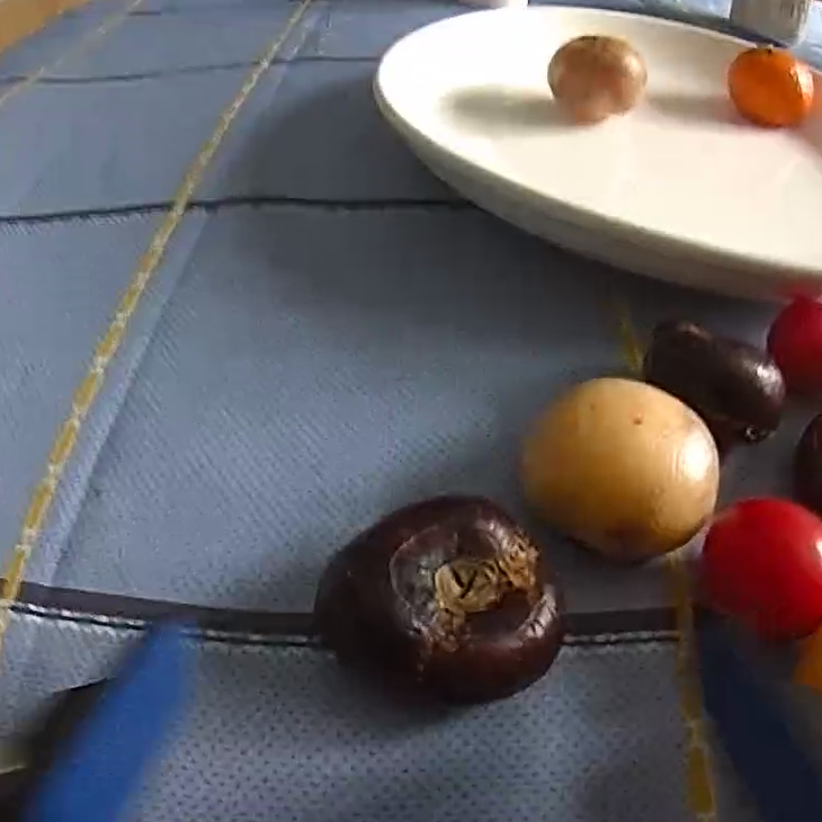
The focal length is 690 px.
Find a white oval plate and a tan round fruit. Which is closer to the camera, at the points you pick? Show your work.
White oval plate: at (689, 194), depth ≈ 24.9 cm
Tan round fruit: at (621, 468), depth ≈ 13.8 cm
Depths: 13.8 < 24.9
Closer: tan round fruit
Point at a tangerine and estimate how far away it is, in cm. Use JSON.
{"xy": [771, 87], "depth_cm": 28.2}
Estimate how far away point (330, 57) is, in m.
0.355
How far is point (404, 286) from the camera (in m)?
0.215
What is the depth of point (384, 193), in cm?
25.2
